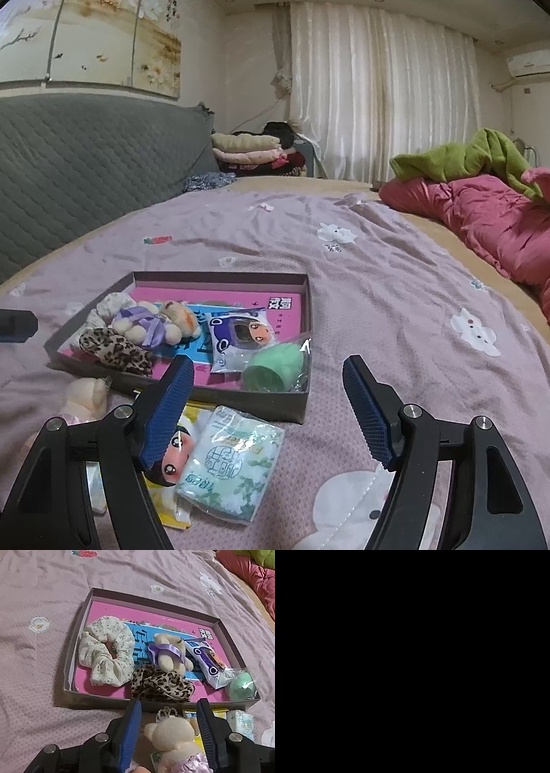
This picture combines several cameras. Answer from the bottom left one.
the lilac bedspread at (25, 584)-the green sponge at (241, 686) closer to camera: the green sponge
closest between point (25, 620) and point (226, 594): point (25, 620)
viewer distance to the leopard-print scrunchie at (160, 683): 184 mm
the lilac bedspread at (25, 584) / point (114, 712) distance: 313 mm
